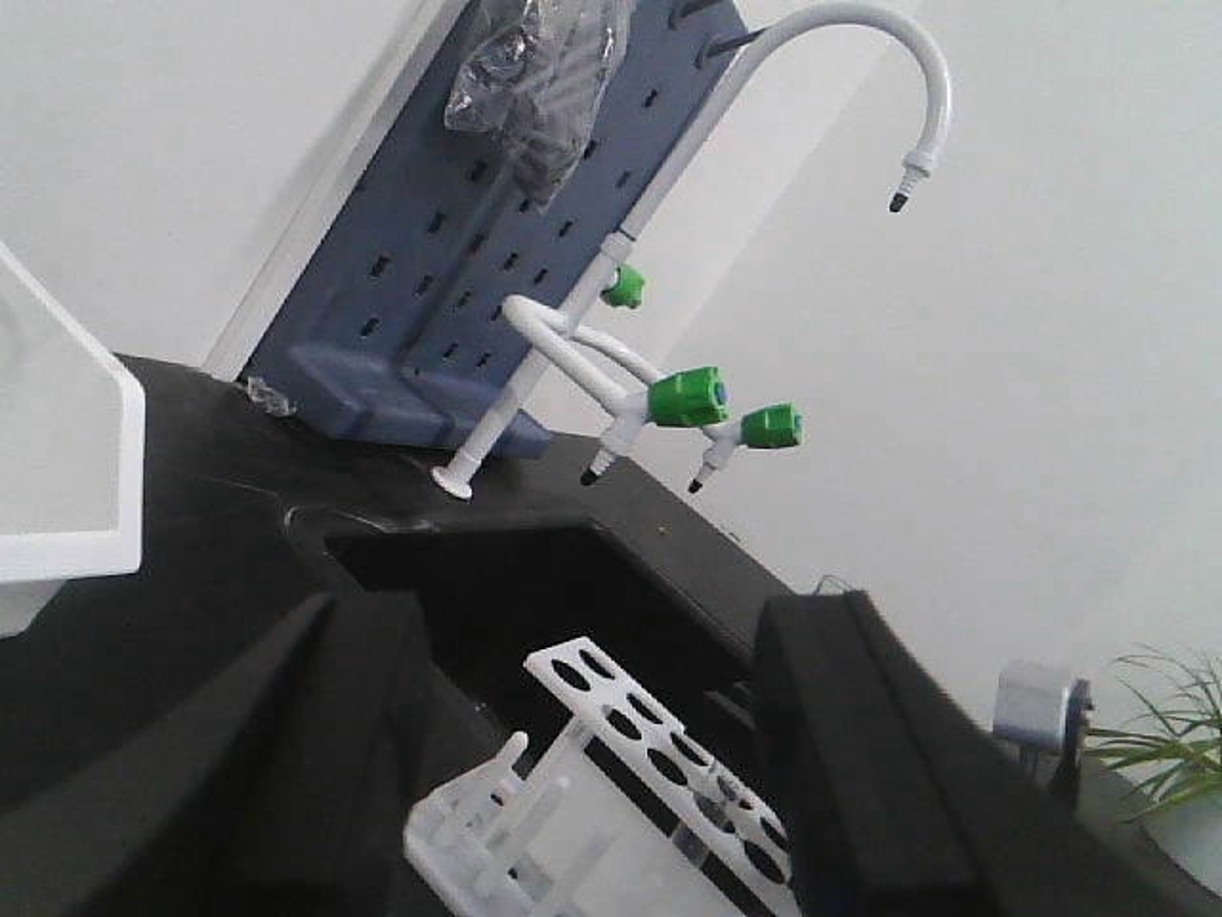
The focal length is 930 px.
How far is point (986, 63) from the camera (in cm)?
132.2
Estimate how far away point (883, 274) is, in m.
1.37
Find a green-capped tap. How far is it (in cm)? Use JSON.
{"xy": [690, 400], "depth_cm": 65.5}
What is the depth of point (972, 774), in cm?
8.2
